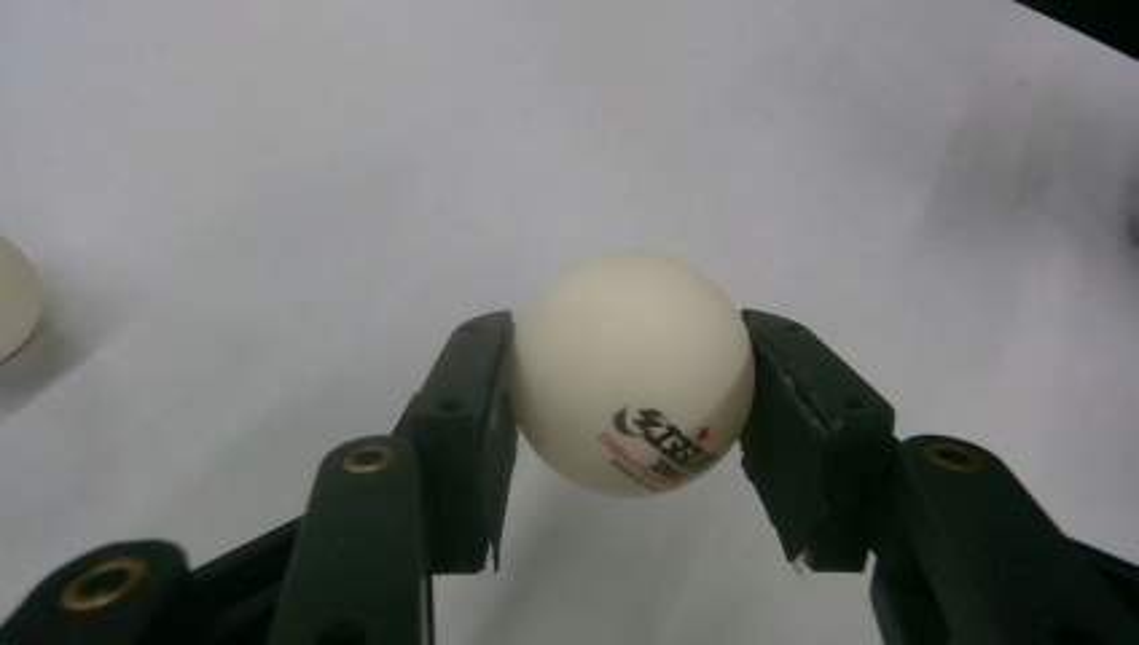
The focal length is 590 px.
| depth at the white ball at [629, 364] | 0.068 m |
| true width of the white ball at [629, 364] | 0.033 m |
